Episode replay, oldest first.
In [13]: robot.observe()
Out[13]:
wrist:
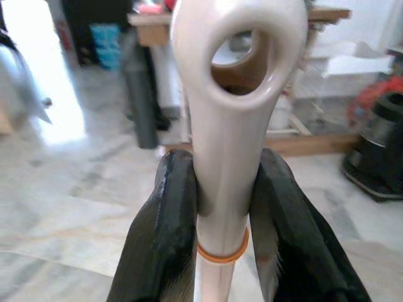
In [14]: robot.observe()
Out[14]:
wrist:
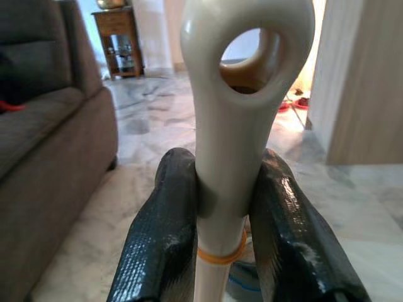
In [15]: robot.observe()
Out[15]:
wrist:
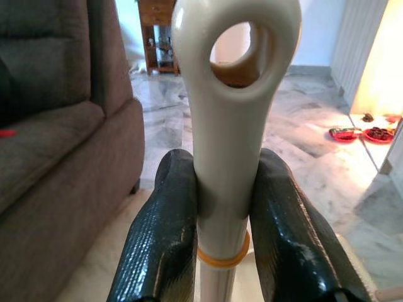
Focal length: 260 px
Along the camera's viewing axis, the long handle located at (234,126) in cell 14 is 2.5 inches out.
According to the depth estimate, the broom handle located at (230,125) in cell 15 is 2.6 inches from the camera.
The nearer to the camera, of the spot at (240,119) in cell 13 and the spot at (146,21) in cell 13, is the spot at (240,119) in cell 13.
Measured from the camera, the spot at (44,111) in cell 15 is 31.0 inches away.
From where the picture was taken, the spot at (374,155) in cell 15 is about 52.3 inches away.
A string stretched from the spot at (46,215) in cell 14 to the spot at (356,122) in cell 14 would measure 50.5 inches.
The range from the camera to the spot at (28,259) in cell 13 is 34.2 inches.
